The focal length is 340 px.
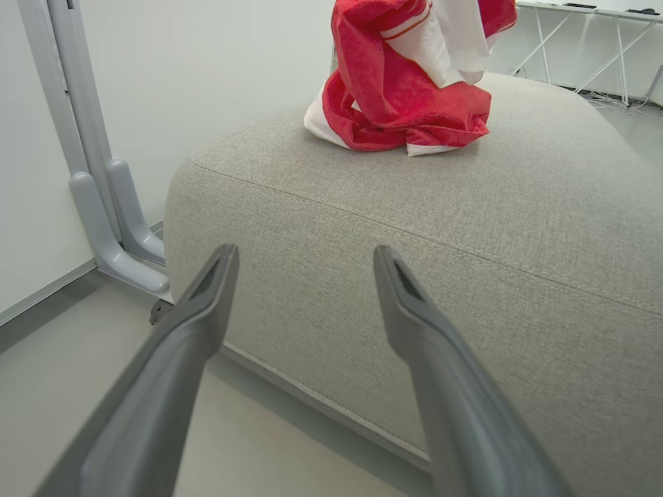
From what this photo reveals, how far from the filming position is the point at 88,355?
48.7 centimetres

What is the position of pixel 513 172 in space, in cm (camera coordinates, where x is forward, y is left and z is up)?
(32.1, -16.5, 7.0)

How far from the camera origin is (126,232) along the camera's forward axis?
594 millimetres

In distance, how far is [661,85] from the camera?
2792 mm

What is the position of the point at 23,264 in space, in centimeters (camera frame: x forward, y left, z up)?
(45.1, 45.8, -2.4)

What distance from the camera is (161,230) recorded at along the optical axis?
69.0cm

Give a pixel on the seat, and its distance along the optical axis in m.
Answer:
(475,228), 0.270 m

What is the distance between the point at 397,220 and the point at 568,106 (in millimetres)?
427

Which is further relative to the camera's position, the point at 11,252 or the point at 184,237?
the point at 11,252

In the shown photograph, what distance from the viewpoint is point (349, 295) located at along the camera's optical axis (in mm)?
288

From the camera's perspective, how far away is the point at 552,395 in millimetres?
251

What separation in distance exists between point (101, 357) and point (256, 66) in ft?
2.429

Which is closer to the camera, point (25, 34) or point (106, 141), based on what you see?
point (25, 34)

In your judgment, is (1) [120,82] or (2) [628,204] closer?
(2) [628,204]

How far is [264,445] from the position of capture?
429 mm

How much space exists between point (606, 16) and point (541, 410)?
3.905 meters

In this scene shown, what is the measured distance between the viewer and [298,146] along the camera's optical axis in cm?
34.9

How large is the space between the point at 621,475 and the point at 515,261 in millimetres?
176
